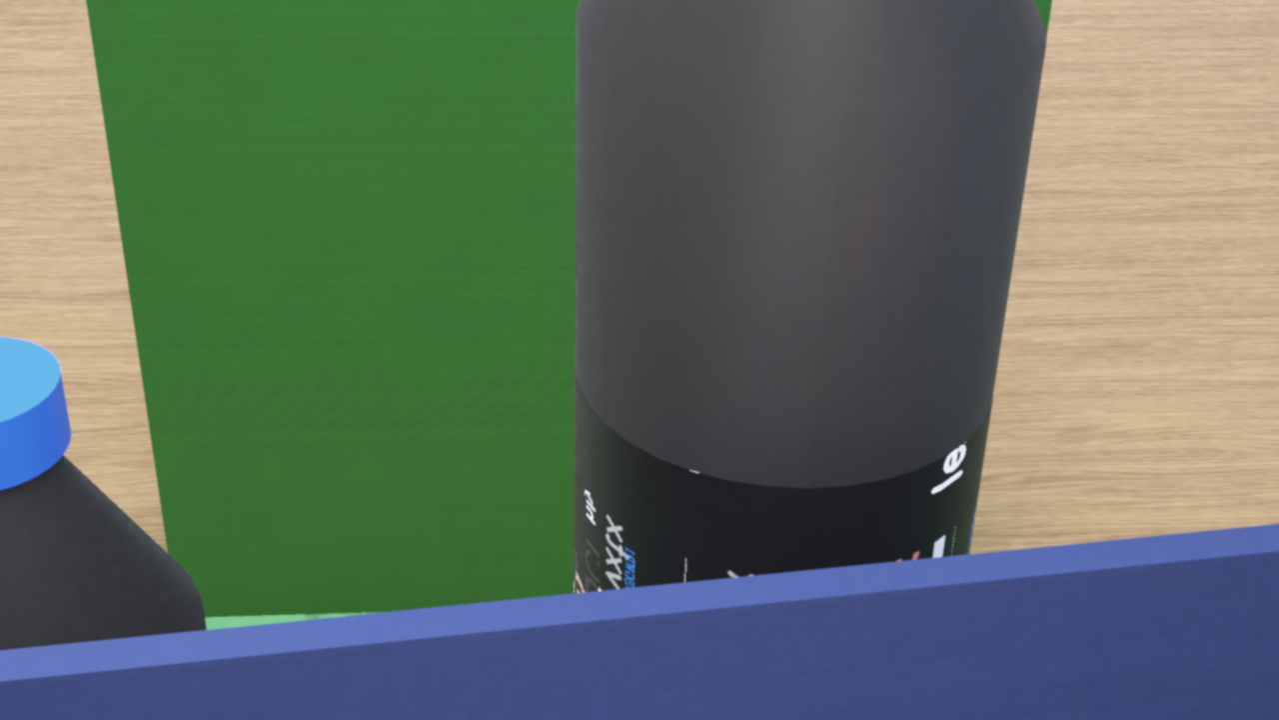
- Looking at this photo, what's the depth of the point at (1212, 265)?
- 238 centimeters
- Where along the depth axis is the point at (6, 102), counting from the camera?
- 274 centimeters
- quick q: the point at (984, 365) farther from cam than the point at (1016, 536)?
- No
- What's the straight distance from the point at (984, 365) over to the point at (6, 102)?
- 264 centimeters
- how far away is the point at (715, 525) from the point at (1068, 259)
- 212 centimeters
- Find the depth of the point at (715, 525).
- 35 centimeters
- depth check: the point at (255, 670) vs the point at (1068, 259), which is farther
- The point at (1068, 259)
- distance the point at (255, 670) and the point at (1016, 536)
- 166 centimeters
